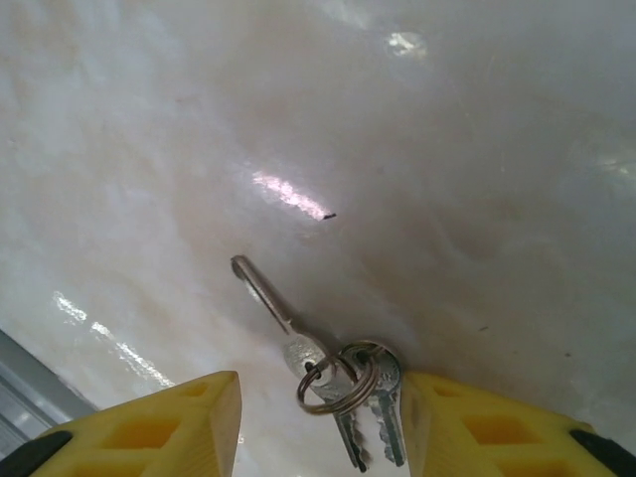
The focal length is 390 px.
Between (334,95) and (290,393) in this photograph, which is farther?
(290,393)

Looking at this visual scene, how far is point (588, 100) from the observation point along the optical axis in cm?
6.3

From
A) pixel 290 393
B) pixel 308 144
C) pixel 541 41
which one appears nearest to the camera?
pixel 541 41

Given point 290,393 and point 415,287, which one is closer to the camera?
point 415,287

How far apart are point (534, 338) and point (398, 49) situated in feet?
0.206

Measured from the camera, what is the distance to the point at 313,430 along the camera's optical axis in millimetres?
112

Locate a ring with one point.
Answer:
[343,383]

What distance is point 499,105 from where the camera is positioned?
6.8 centimetres

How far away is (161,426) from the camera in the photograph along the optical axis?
7.1 cm

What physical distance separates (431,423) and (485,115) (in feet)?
0.187

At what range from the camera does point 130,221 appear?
112mm

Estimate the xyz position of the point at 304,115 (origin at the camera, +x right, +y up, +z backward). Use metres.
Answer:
(-0.003, 0.027, -0.082)

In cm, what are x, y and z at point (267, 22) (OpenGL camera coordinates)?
(-1.0, 4.5, -7.8)

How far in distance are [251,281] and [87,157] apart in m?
0.060

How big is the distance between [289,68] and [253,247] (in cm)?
4.3

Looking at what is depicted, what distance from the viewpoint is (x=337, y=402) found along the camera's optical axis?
0.098 metres

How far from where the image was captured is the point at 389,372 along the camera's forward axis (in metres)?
0.094

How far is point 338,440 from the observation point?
0.110 m
